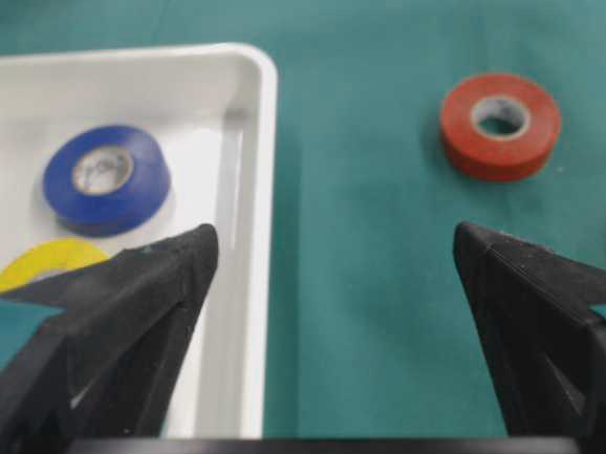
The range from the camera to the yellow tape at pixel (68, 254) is 15.2 inches.
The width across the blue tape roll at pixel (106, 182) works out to 2.9 inches.
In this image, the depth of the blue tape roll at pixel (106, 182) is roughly 16.6 inches.
